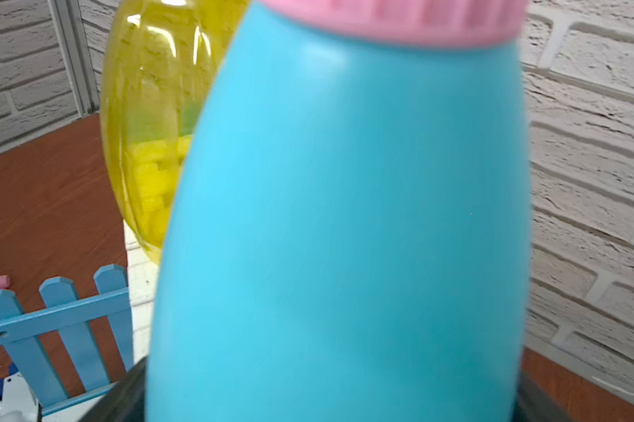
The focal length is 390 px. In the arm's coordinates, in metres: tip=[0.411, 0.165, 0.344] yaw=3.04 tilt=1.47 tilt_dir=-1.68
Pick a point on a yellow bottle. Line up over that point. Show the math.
Yellow bottle: pixel (179, 17)
Where the gripper would land: (328, 377)
Offset right in the image: about -0.055 m
Offset up in the image: about 0.072 m
Image right, in the arm's axes = (cos(yaw), sin(yaw)) = (cos(3.04), sin(3.04)) = (-0.995, 0.101)
Image up, in the arm's axes = (-sin(yaw), cos(yaw)) = (-0.101, -0.995)
Move = offset right * image right + offset up * image up = -0.055 * (-0.995, 0.101) + 0.072 * (-0.101, -0.995) = (0.047, -0.077) m
New position = tip + move = (0.411, 0.165) + (0.047, -0.077) = (0.458, 0.088) m
Length of the move = sqrt(0.047^2 + (-0.077)^2) = 0.090 m
Lined up before the move (within 0.02 m)? 0.090 >= 0.02, so no
